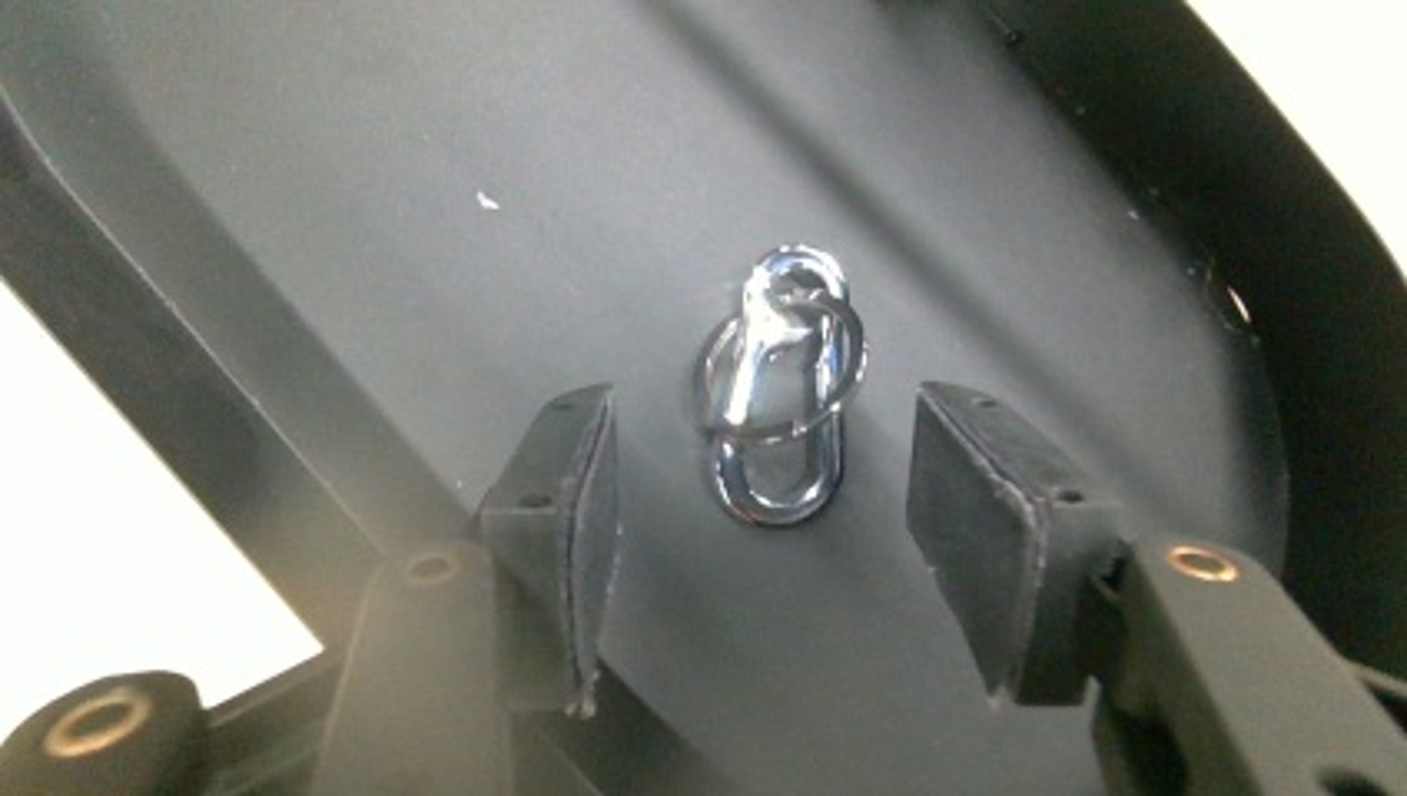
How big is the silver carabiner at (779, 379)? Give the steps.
Physical span ≈ 5.2 cm
Edge pixels: (750, 522), (808, 246)
Span in the image = √((808 − 750)² + (522 − 246)²) = 282 px
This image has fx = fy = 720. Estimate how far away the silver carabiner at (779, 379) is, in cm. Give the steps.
Distance from the camera = focal length × physical span ÷ span in the image = 720 × 5.2 ÷ 282 = 13.3 cm
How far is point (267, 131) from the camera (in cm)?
13.2
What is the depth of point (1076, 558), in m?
0.070
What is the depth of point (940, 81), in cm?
13.4
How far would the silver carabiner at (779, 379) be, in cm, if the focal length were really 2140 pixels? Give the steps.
Distance from the camera = focal length × physical span ÷ span in the image = 2140 × 5.2 ÷ 282 = 39.5 cm
